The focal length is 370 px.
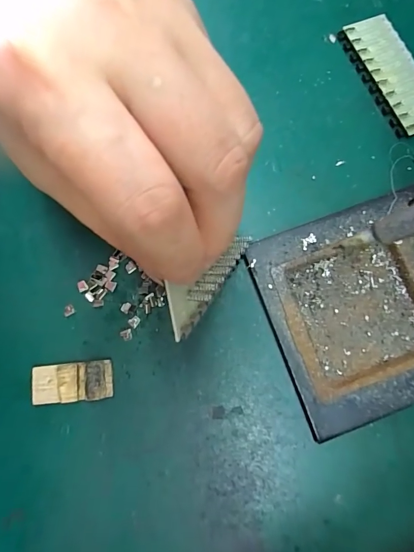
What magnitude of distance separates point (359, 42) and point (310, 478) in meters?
0.246

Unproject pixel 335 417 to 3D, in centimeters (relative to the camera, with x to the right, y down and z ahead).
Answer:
(6.2, 6.7, 18.4)

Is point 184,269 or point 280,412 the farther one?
point 280,412

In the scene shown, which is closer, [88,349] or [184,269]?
[184,269]

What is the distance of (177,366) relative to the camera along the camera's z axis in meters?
0.198

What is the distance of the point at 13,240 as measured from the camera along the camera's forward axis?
0.671 feet

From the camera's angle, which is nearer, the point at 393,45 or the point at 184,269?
the point at 184,269

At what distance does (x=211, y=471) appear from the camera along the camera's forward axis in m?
0.193

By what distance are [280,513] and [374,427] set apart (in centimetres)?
6.2

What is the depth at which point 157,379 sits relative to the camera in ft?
0.648

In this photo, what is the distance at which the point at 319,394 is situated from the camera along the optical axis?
18.5cm

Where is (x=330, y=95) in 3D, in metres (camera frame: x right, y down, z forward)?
(0.076, -0.111, 0.211)

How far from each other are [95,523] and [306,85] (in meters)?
0.261

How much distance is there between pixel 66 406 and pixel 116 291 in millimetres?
62

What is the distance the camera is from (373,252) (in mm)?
199

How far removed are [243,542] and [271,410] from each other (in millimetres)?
60

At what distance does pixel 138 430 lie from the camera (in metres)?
0.197

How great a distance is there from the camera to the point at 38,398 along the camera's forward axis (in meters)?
0.193

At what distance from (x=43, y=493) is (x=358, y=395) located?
0.160 m

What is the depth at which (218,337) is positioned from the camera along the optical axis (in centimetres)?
19.9

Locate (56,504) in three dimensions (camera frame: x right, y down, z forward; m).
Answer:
(-0.072, 0.108, 0.191)
